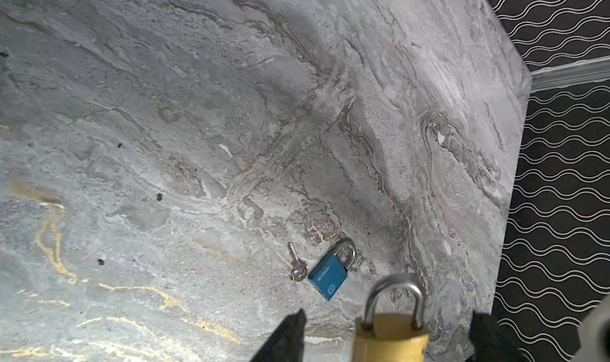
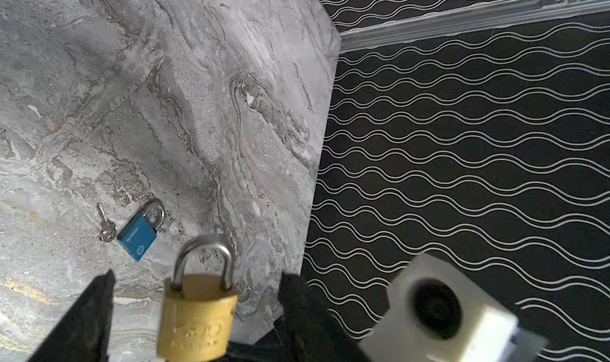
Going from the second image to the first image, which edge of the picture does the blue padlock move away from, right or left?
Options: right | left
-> left
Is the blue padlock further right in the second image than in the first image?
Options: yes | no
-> no
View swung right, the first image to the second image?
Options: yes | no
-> yes
